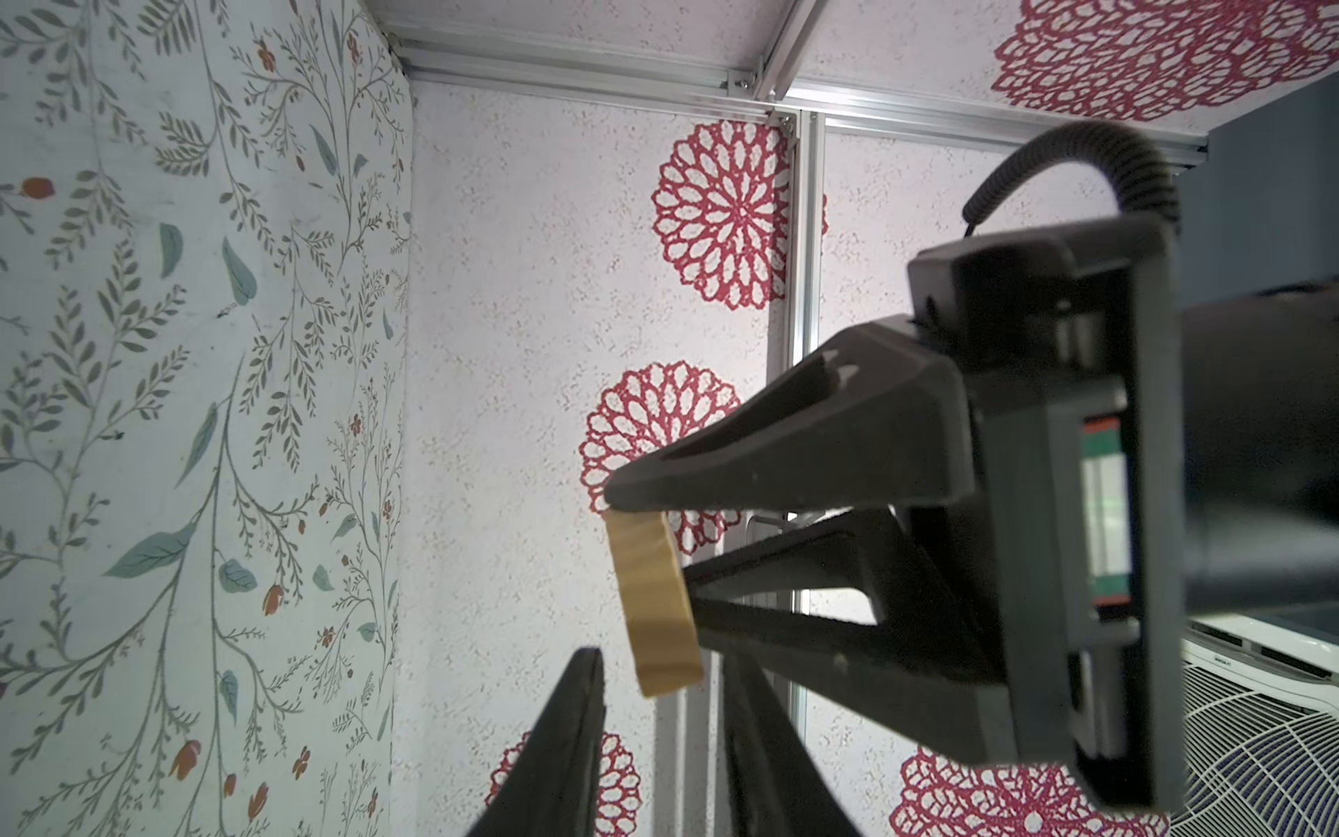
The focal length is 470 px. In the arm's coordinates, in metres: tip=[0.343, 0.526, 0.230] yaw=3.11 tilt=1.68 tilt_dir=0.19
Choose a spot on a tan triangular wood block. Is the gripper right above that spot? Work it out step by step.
Tan triangular wood block: pixel (649, 593)
Spot straight below the gripper: (659, 674)
Gap right in the picture ≈ -0.013 m
Gap up in the picture ≈ -0.008 m (as if seen from straight overhead; perspective puts the point's pixel above the landing spot)
Picture right, in the arm's axes = (cos(yaw), sin(yaw)) = (cos(3.11), sin(3.11)) = (-1.000, 0.032)
Picture up, in the arm's axes = (-sin(yaw), cos(yaw)) = (-0.032, -1.000)
Move = gap right × picture right + gap up × picture up = -0.013 × (-1.000, 0.032) + (-0.008) × (-0.032, -1.000) = (0.013, 0.008) m
New position = tip + move = (0.343, 0.526) + (0.013, 0.008) = (0.356, 0.534) m
Distance to move = √(0.013² + 0.008²) = 0.015 m
Lined up (within 0.02 m)? 0.015 < 0.02, so yes
